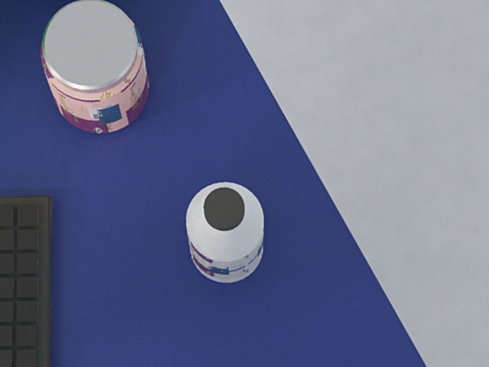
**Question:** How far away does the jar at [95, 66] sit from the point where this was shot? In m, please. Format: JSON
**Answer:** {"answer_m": 1.46}

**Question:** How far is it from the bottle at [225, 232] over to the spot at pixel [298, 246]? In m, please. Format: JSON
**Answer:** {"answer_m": 0.14}

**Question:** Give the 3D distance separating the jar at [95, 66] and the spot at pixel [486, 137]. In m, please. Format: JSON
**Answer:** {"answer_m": 0.88}

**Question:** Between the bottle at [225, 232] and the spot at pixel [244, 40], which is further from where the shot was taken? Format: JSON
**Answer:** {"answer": "spot at pixel [244, 40]"}

